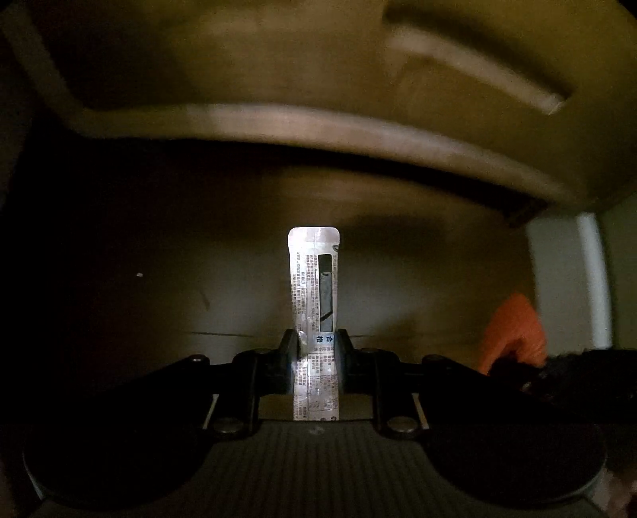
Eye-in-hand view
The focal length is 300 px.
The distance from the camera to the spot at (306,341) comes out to thirteen centimetres.
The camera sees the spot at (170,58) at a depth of ten centimetres.
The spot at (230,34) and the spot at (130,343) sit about twenty-three centimetres from each other.
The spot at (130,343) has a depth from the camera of twenty-one centimetres.
